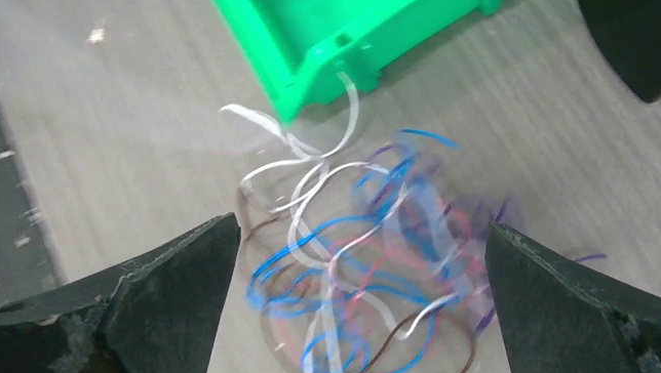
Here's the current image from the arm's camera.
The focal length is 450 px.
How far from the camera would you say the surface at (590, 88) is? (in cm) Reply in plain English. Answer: The z-distance from the camera to the surface at (590, 88) is 25.1 cm.
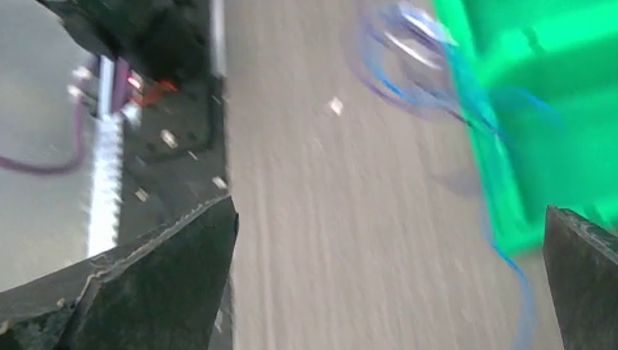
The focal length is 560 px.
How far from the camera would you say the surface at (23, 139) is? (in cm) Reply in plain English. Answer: The z-distance from the camera to the surface at (23, 139) is 58.2 cm.
